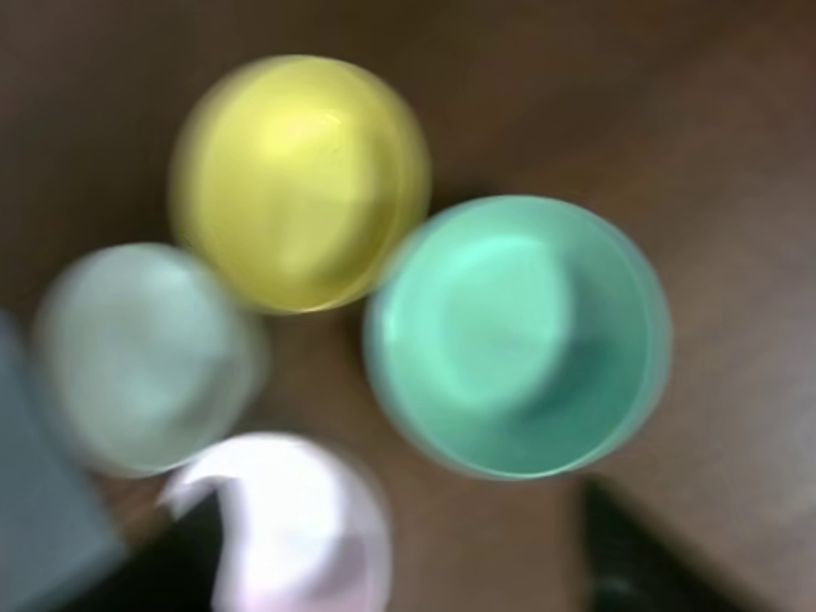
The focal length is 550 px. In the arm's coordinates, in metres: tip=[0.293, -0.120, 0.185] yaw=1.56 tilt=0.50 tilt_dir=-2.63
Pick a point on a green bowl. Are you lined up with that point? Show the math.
Green bowl: at (519, 320)
Where the gripper would land: (491, 373)
Offset right in the image ~ 0.014 m
Offset up in the image ~ 0.026 m
Image right, in the arm's axes = (cos(yaw), sin(yaw)) = (cos(1.56), sin(1.56)) = (0.011, 1.000)
Image up, in the arm's axes = (-sin(yaw), cos(yaw)) = (-1.000, 0.011)
Move = offset right * image right + offset up * image up = 0.014 * (0.011, 1.000) + 0.026 * (-1.000, 0.011) = (-0.026, 0.014) m
New position = tip + move = (0.293, -0.120) + (-0.026, 0.014) = (0.267, -0.106) m
Distance to move = sqrt((-0.026)**2 + 0.014**2) = 0.030 m
Lined up (within 0.02 m)? 0.030 >= 0.02, so no
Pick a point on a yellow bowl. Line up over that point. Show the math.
Yellow bowl: at (300, 181)
Where the gripper would land: (491, 373)
Offset right in the image ~ -0.103 m
Offset up in the image ~ 0.101 m
Image right, in the arm's axes = (cos(yaw), sin(yaw)) = (cos(1.56), sin(1.56)) = (0.011, 1.000)
Image up, in the arm's axes = (-sin(yaw), cos(yaw)) = (-1.000, 0.011)
Move = offset right * image right + offset up * image up = -0.103 * (0.011, 1.000) + 0.101 * (-1.000, 0.011) = (-0.102, -0.102) m
New position = tip + move = (0.293, -0.120) + (-0.102, -0.102) = (0.191, -0.222) m
Distance to move = sqrt((-0.102)**2 + (-0.102)**2) = 0.144 m
Lined up before the move (within 0.02 m)? 0.144 >= 0.02, so no
